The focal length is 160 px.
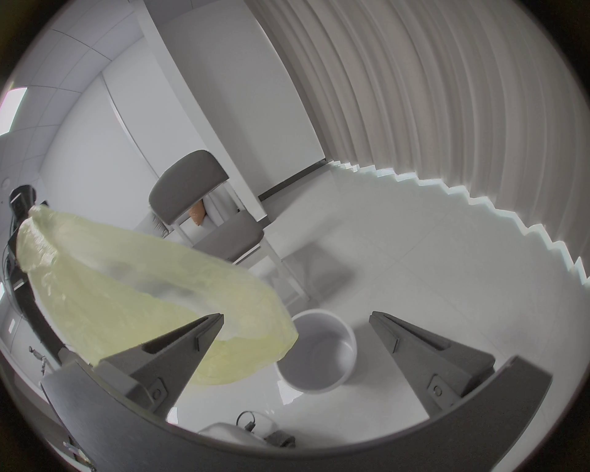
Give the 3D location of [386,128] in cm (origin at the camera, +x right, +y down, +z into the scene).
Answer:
(69.9, -81.7, 97.0)

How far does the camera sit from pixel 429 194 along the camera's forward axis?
2.805ft

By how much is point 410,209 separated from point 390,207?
0.131m

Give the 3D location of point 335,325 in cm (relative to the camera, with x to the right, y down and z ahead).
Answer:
(12.4, 27.5, 44.4)

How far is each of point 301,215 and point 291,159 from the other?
1018mm

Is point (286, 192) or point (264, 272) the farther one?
point (286, 192)

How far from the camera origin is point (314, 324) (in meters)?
0.467

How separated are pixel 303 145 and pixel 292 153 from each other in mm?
179

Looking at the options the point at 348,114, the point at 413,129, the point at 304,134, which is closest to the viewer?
the point at 413,129

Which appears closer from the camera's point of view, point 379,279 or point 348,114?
point 379,279

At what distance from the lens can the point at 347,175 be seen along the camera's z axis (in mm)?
1611

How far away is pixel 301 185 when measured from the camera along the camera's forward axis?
192.3cm

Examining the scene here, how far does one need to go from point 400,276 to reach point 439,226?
15.28 inches

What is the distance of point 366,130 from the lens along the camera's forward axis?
1194mm

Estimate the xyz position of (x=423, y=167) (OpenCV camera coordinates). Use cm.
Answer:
(91.1, -48.8, 88.7)

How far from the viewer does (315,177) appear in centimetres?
193.1

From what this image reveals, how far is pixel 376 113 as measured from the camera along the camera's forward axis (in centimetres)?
98.5

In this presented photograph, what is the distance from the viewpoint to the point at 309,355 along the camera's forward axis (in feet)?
1.672

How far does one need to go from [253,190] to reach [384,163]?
1.553 m

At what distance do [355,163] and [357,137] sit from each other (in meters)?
0.328

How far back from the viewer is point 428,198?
83.9 centimetres

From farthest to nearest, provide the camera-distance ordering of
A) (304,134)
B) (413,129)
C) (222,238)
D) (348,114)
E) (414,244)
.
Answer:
(304,134)
(348,114)
(413,129)
(414,244)
(222,238)
